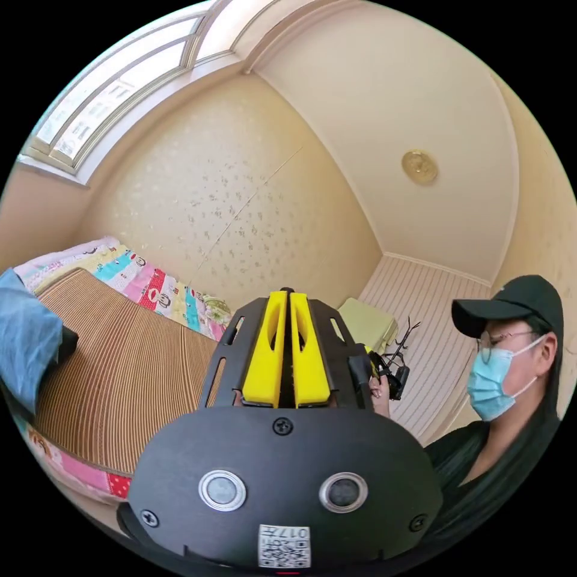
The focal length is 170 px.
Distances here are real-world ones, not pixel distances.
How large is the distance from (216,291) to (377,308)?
7.935ft

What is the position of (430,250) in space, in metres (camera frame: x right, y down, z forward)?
(2.133, -0.672, 2.039)

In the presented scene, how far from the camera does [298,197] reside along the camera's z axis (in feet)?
5.76

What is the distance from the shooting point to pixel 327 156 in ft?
5.66

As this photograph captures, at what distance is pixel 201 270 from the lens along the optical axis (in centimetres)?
151.3

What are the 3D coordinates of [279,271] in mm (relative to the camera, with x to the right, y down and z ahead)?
(-144, -267, 1967)

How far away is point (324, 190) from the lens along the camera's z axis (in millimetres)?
1882

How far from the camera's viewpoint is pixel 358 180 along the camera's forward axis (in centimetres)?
191.5

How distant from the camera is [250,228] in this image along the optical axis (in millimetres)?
1630

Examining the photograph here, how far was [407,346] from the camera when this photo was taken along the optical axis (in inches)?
81.10

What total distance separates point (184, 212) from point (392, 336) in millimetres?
2974

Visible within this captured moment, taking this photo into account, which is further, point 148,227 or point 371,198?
point 371,198

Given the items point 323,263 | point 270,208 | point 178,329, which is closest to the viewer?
point 178,329

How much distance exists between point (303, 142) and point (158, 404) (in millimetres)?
2507

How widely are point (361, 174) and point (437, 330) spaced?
2.40 m

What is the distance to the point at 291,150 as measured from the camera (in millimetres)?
1496

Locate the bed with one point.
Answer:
(120, 372)

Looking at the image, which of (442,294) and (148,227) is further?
(442,294)
